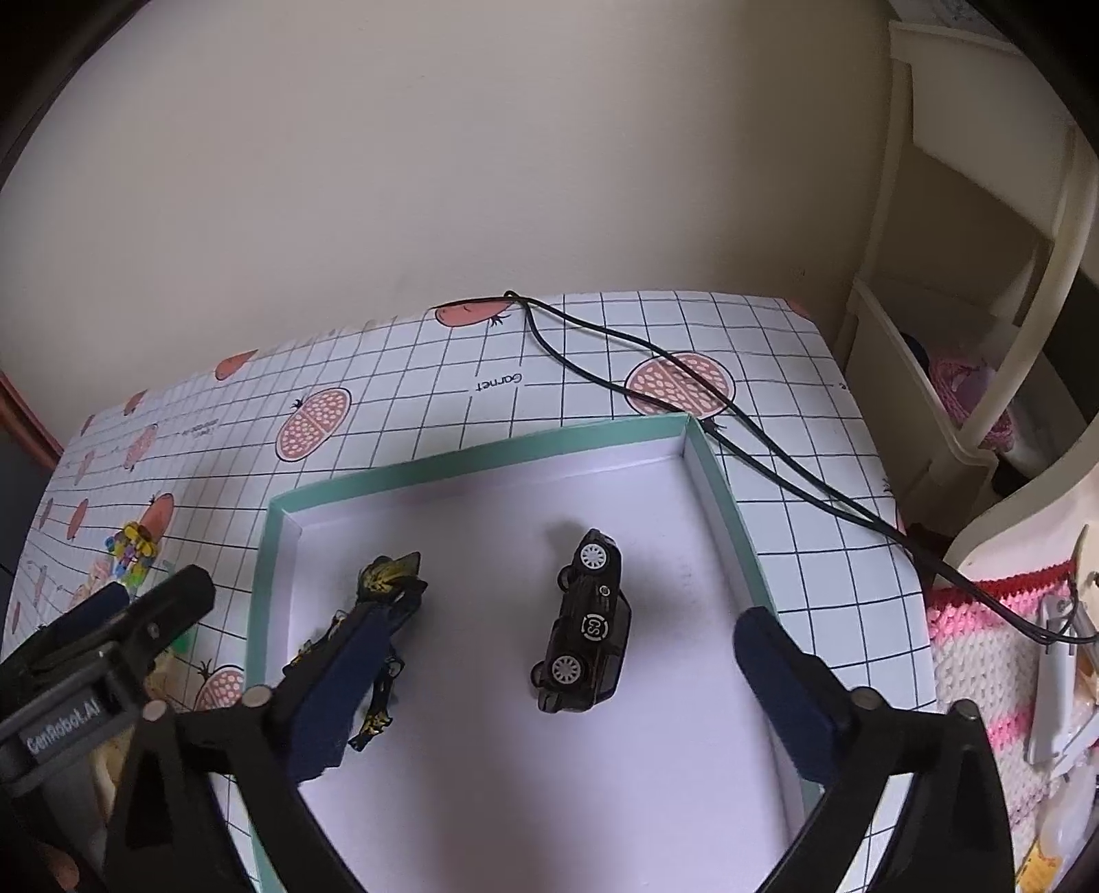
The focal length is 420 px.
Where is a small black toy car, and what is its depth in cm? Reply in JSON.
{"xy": [578, 674], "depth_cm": 13.4}
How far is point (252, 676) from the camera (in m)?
0.147
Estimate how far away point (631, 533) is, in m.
0.196
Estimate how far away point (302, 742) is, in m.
0.058
